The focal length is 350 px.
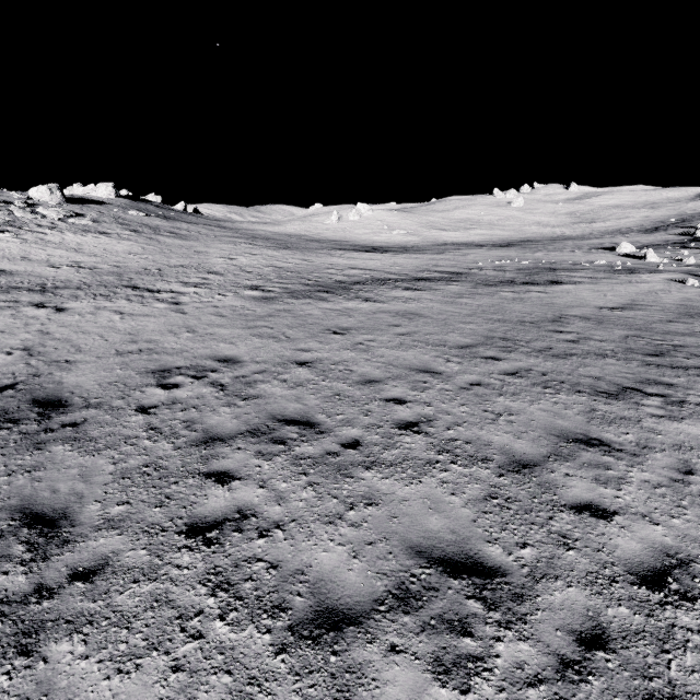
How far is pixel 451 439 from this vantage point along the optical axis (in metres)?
6.87

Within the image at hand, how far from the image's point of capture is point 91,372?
9695mm

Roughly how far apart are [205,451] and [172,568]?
235 cm

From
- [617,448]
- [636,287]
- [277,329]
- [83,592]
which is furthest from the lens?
[636,287]

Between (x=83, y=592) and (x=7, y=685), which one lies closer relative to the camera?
(x=7, y=685)

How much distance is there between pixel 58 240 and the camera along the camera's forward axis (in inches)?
1164

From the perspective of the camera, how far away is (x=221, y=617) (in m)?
3.85

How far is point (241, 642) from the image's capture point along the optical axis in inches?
143

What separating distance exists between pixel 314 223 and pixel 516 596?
7052cm

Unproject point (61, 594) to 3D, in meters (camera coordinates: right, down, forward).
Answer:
(-3.35, 2.85, 4.07)

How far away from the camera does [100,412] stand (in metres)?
7.75

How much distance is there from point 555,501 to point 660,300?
704 inches

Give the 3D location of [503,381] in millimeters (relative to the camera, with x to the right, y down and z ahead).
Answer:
(4037, 819, 9195)

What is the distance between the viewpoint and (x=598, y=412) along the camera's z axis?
7750mm

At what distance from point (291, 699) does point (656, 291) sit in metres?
24.6

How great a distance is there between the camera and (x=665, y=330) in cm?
1299

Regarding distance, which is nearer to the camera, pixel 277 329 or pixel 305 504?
pixel 305 504

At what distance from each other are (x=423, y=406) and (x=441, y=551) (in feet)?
12.2

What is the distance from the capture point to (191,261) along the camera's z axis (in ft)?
88.0

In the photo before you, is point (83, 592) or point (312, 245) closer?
point (83, 592)

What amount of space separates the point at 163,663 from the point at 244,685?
86 centimetres

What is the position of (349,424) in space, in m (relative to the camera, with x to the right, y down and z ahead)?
(-0.01, 1.57, 7.32)

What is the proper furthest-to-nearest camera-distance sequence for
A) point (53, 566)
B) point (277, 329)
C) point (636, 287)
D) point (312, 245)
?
point (312, 245), point (636, 287), point (277, 329), point (53, 566)
